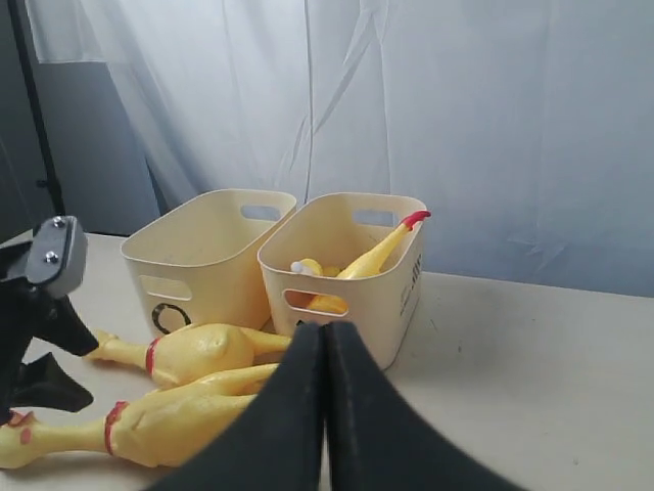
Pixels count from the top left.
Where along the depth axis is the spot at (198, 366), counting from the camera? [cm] 55.5 cm
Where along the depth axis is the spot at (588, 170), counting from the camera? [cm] 77.7 cm
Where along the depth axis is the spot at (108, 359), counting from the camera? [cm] 66.0 cm
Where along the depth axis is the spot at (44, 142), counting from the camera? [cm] 136.3 cm
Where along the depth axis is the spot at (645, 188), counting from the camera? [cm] 75.4 cm
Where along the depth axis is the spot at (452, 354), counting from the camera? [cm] 63.5 cm
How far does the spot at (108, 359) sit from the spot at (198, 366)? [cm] 17.8 cm
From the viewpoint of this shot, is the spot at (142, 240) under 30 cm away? No
